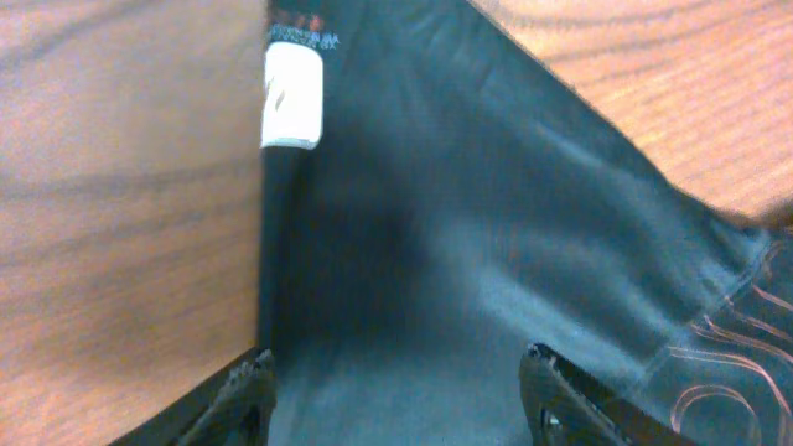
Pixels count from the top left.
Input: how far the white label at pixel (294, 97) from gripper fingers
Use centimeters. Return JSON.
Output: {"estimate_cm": 10.1}
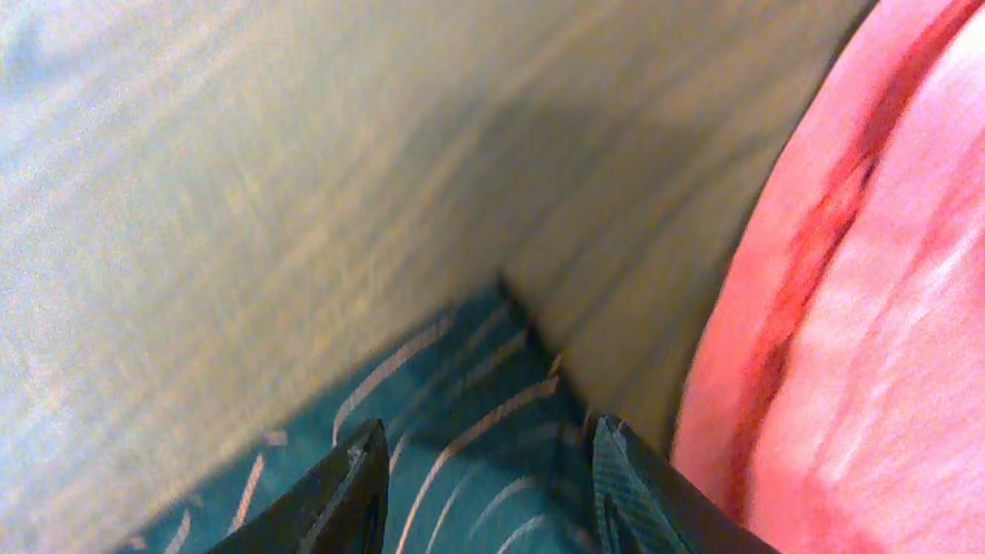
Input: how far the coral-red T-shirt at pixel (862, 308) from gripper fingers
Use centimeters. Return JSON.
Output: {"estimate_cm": 8.3}
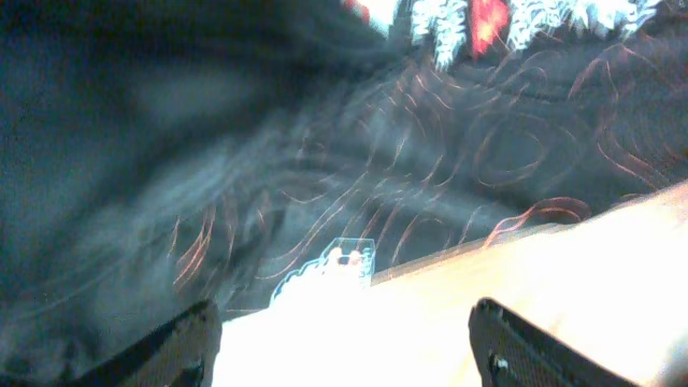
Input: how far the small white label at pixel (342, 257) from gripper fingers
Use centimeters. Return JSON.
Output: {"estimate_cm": 9.6}
